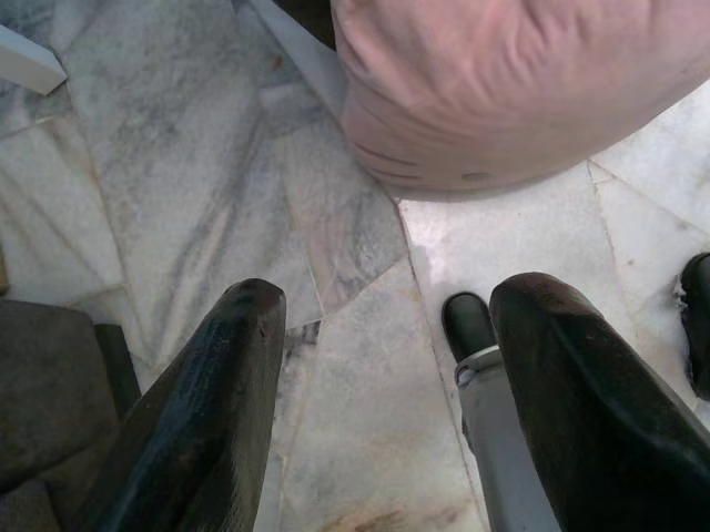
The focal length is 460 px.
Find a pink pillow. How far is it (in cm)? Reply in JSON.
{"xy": [510, 89], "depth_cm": 34.3}
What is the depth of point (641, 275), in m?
0.60
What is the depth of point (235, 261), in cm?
67.3
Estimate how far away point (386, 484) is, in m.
0.65
